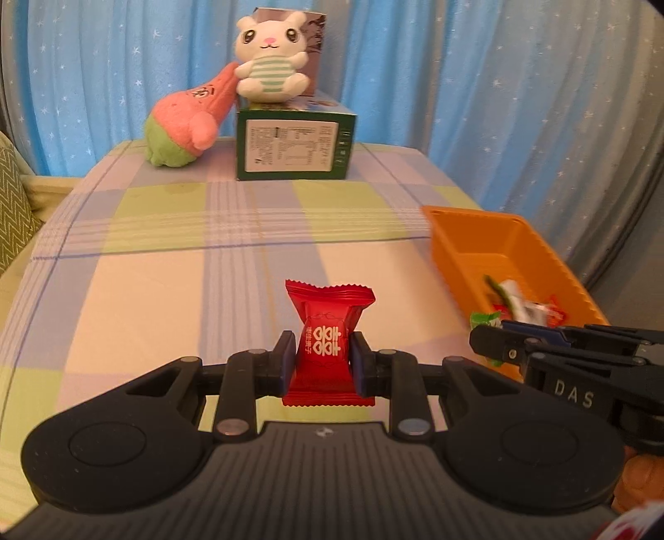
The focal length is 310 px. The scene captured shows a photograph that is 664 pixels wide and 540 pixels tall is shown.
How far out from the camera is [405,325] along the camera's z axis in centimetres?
33.6

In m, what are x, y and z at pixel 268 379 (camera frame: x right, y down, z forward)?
(-0.018, 0.038, 0.096)

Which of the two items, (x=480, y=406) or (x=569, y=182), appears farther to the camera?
(x=569, y=182)

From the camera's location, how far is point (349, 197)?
52.6 centimetres

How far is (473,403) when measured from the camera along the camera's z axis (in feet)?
0.215

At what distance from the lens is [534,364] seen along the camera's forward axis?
111 millimetres

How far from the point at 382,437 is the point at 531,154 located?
3.655ft

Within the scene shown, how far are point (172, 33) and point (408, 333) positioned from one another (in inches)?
35.64

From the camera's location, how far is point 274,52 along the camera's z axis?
0.425 metres

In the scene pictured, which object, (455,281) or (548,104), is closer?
(455,281)

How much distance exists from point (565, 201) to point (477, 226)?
0.822 m

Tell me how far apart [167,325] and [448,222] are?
1.266ft

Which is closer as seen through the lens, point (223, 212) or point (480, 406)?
point (480, 406)

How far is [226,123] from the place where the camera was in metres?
0.646

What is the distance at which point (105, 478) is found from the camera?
0.036 metres

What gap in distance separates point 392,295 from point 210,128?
407 mm

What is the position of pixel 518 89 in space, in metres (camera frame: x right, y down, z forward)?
(0.562, -0.499, 0.662)

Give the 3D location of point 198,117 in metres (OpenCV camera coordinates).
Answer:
(-0.225, -0.261, 0.481)

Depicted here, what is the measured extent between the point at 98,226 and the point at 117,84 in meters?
0.682

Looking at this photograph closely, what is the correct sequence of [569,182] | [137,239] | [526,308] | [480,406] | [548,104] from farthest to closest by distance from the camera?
[569,182]
[548,104]
[137,239]
[526,308]
[480,406]

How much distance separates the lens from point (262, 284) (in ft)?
1.149

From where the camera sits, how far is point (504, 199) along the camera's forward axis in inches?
38.17

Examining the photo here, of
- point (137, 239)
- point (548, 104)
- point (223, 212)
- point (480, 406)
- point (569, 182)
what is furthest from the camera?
point (569, 182)
